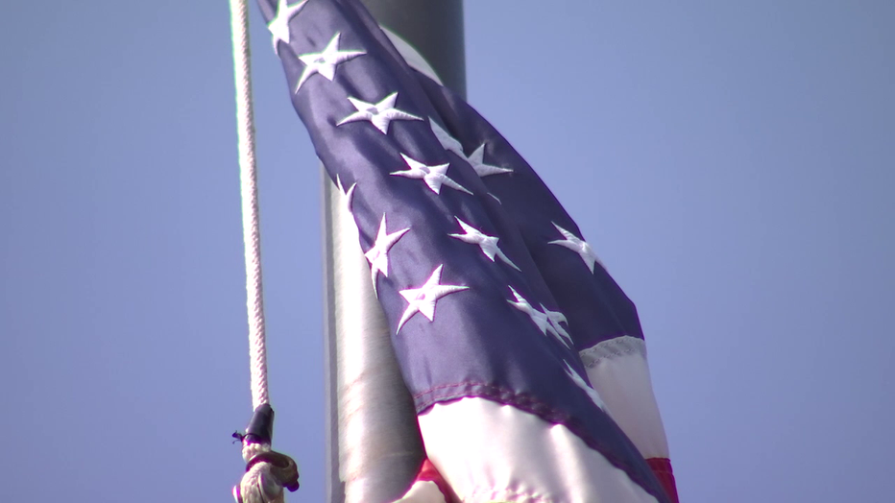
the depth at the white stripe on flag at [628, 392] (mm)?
About 905mm.
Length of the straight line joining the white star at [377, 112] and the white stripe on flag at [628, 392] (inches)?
9.8in
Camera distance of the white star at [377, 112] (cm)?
I'd say 89.1cm.
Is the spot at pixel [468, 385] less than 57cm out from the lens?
No.
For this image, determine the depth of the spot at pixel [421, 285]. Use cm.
Estimated at 81.4cm.
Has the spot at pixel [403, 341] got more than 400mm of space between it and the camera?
Yes.
